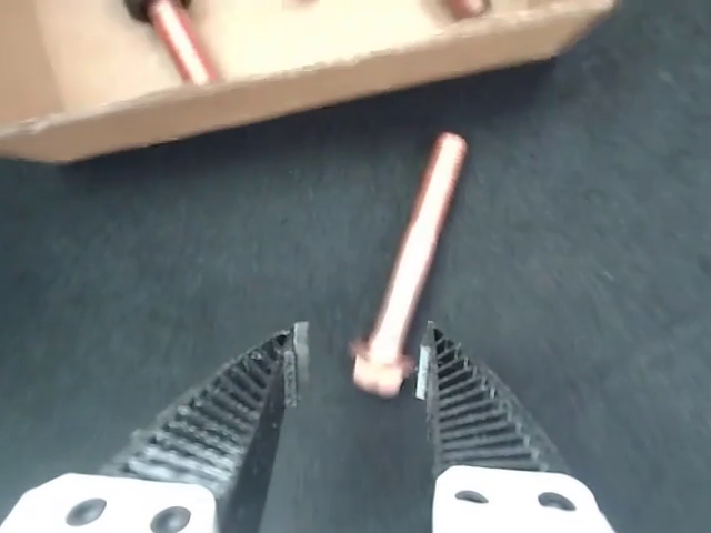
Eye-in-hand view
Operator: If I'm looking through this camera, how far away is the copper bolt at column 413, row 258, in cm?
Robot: It's about 14.5 cm away.
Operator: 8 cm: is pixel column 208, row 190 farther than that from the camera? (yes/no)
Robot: yes
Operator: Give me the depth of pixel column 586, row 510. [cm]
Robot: The depth is 7.6 cm.
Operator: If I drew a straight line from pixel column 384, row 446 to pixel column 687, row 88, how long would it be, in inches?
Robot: 5.5 in
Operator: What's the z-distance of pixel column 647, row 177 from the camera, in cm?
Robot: I'd estimate 14.9 cm.
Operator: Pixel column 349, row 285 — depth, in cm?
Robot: 15.4 cm from the camera.
